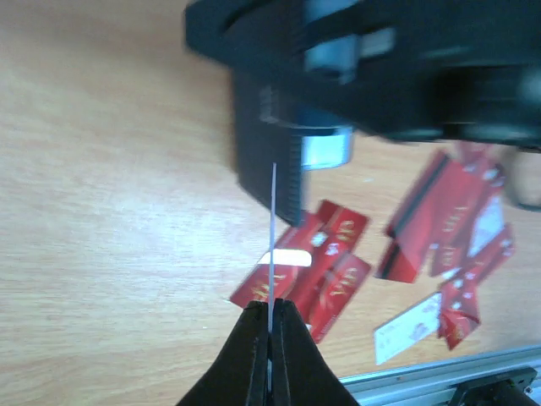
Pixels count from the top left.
**Straight-line distance, point (x=297, y=296) to point (x=344, y=189) (inches)? No need to be exact. Tell me briefly.**
The 3D distance between point (x=297, y=296) and point (x=344, y=189) comes to 4 in.

**Let me know the depth of point (x=334, y=236). Use inches. No need to be exact. Use a full sentence.**
The distance between the camera and point (x=334, y=236) comes out to 10 in.

**Please compute the straight-line distance between point (x=519, y=79) and point (x=334, y=236). Use inches. No need to be exact. Tell me briefly.**
As the crow flies, point (x=519, y=79) to point (x=334, y=236) is 7 in.

**Give me the range from the camera to point (x=102, y=246). Use inches. No need to be exact. Use a full sentence.**
From where the picture was taken, point (x=102, y=246) is about 7 in away.

